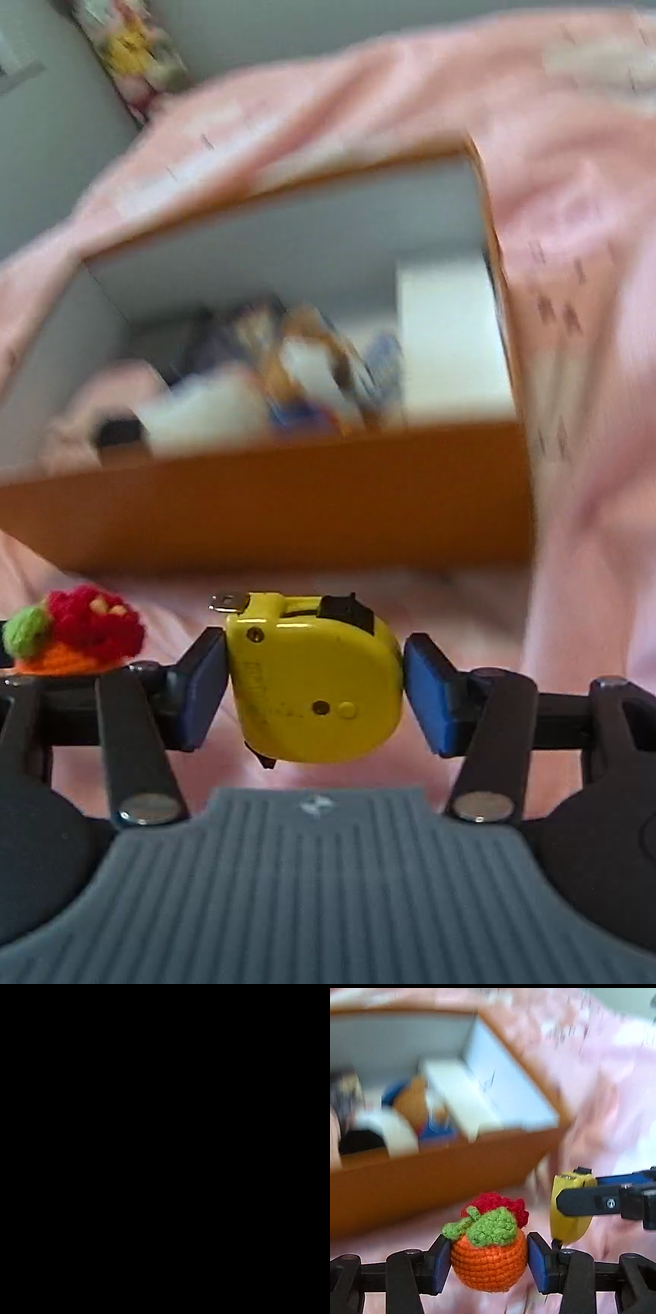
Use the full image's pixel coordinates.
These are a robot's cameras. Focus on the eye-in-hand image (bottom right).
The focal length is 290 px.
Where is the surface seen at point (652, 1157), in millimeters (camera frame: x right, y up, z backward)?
(189, -5, -308)

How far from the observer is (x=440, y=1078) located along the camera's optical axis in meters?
0.378

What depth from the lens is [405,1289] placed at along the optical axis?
0.240 feet

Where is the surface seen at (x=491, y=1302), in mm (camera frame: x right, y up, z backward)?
(-1, -140, -242)

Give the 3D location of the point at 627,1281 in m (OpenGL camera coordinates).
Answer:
(0.042, -0.040, -0.077)

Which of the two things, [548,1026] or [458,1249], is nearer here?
[458,1249]

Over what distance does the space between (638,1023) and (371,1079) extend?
518mm

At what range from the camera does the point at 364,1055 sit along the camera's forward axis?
0.336 metres

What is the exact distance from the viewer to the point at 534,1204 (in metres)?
0.336

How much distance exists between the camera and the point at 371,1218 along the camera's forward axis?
0.765ft

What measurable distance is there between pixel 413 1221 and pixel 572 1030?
0.672 meters

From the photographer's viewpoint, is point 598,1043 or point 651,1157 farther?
point 598,1043

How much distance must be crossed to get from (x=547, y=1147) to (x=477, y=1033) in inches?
7.36

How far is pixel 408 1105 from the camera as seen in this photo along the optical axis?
28.2cm

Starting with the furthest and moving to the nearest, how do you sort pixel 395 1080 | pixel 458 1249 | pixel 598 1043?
pixel 598 1043, pixel 395 1080, pixel 458 1249

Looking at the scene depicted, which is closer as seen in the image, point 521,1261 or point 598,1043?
point 521,1261

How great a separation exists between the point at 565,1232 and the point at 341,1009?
0.320 m

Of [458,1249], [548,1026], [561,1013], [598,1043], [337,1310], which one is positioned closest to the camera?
[337,1310]

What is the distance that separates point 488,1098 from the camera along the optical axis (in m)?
0.379

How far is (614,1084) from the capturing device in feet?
1.356

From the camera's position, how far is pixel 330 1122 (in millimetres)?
233

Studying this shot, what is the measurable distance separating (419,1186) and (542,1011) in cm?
73.1

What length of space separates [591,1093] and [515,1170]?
0.150 m
